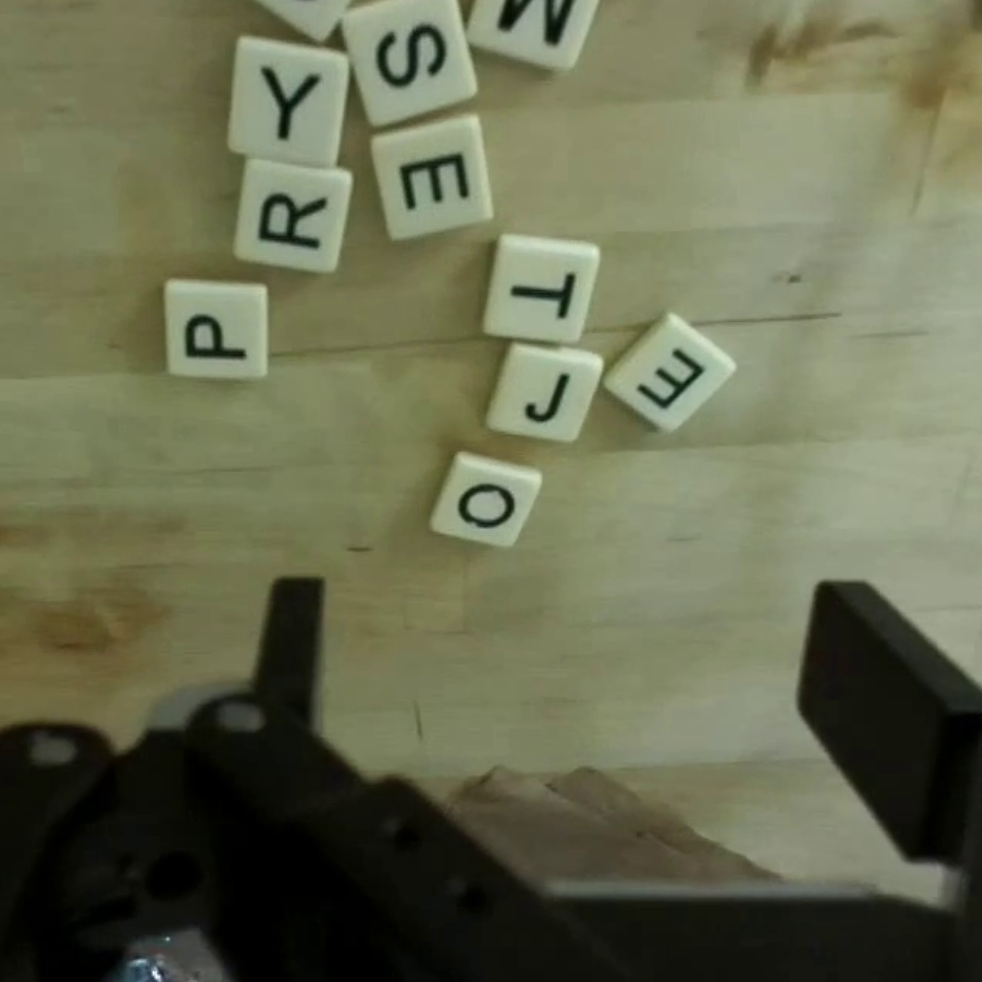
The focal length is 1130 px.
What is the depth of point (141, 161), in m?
0.196
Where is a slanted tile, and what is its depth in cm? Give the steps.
Location: (671, 370)
Edge pixels: (634, 412), (704, 336)
Size in the image = sqrt((704 - 634)^2 + (412 - 336)^2) = 103 px
Actual size: about 1.9 cm
Depth = focal length * actual size / size in the image = 1130 * 1.9 / 103 = 20.8 cm
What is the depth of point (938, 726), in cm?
12.8
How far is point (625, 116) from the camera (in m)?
0.195
